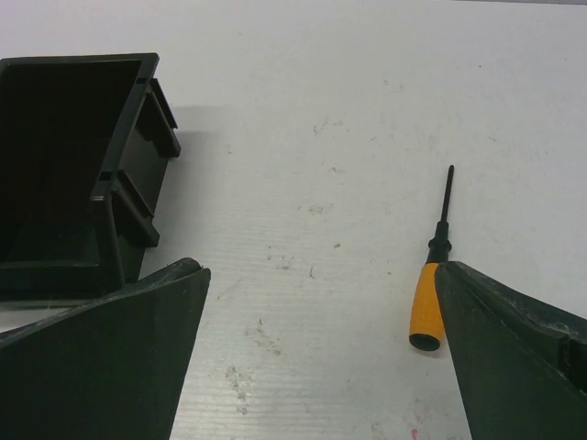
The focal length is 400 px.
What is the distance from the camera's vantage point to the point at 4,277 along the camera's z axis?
25.1cm

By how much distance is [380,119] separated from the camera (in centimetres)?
36.4

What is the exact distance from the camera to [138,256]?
0.941 ft

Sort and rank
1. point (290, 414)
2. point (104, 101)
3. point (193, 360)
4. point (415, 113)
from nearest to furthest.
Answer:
point (290, 414) → point (193, 360) → point (104, 101) → point (415, 113)

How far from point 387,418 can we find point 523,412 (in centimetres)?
15.8

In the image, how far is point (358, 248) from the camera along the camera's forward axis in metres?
0.289

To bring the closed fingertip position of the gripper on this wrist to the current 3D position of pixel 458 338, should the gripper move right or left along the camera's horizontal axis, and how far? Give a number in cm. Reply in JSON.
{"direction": "right", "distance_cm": 4.3}

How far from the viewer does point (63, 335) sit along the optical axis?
0.081 metres

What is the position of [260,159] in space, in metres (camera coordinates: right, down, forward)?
(-0.027, -0.052, 0.347)

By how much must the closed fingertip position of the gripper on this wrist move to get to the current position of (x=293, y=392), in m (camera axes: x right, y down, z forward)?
(-0.010, 0.085, 0.088)

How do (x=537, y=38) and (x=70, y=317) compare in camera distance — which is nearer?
(x=70, y=317)

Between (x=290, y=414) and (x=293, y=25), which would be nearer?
(x=290, y=414)

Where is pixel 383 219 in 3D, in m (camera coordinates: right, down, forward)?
(0.070, 0.000, 0.301)

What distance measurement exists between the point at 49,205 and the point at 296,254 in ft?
0.667

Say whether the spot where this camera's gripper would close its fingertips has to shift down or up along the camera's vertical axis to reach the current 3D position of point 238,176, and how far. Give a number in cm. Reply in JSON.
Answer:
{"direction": "up", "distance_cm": 5.4}

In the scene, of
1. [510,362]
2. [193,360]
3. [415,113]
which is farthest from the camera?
[415,113]

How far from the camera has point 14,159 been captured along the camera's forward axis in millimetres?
315

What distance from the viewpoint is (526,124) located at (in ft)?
1.141

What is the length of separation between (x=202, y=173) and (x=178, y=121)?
73mm

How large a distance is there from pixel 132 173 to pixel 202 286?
5.84 inches

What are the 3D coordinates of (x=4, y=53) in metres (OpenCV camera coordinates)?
(-0.319, -0.184, 0.465)

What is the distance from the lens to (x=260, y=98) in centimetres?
39.3

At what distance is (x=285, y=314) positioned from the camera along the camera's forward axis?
0.870 feet

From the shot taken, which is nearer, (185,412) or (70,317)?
(70,317)

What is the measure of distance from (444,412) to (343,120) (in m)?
0.253

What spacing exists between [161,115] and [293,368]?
211 mm

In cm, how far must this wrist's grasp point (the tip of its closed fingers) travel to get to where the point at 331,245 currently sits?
14.5
